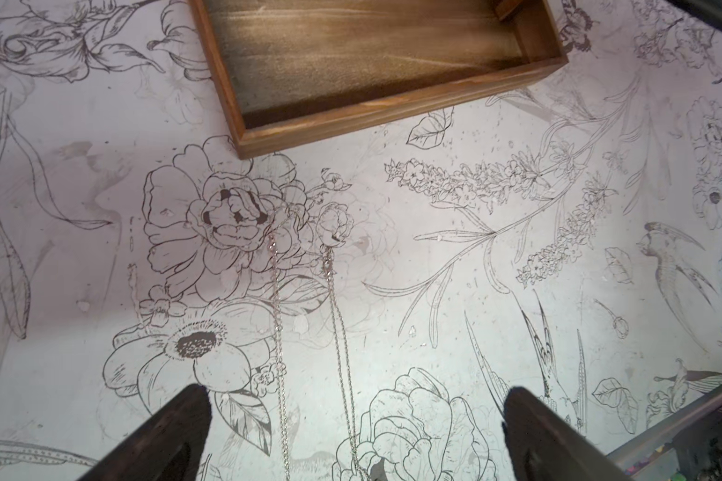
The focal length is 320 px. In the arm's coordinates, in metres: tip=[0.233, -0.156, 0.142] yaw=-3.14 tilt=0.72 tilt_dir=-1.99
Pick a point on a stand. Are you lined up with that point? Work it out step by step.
Stand: pixel (363, 115)
Where the gripper would land, going straight down: (295, 336)
Gap right in the image ≈ 0.036 m
Gap up in the image ≈ 0.143 m
Image right, in the arm's axes = (cos(yaw), sin(yaw)) = (cos(-3.14), sin(-3.14)) = (-1.000, -0.002)
Image up, in the arm's axes = (-sin(yaw), cos(yaw)) = (0.002, -1.000)
Move = gap right · image right + gap up · image up = 0.036 · (-1.000, -0.002) + 0.143 · (0.002, -1.000) = (-0.036, -0.143) m
New position = tip + move = (0.233, -0.156) + (-0.036, -0.143) = (0.197, -0.299) m
Length of the move = √((-0.036)² + (-0.143)²) = 0.147 m
Lined up (within 0.02 m)? 0.147 ≥ 0.02, so no
